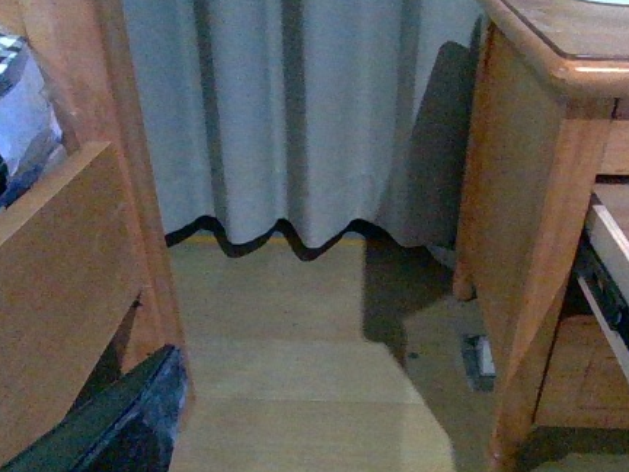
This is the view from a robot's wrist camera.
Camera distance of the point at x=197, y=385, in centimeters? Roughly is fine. 79 centimeters
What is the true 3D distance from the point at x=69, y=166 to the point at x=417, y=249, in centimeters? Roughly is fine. 73 centimeters
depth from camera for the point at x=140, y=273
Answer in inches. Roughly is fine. 23 inches
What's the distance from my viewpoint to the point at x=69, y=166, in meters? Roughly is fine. 0.47 meters
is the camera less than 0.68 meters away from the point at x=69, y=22 yes
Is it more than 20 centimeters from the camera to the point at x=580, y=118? yes
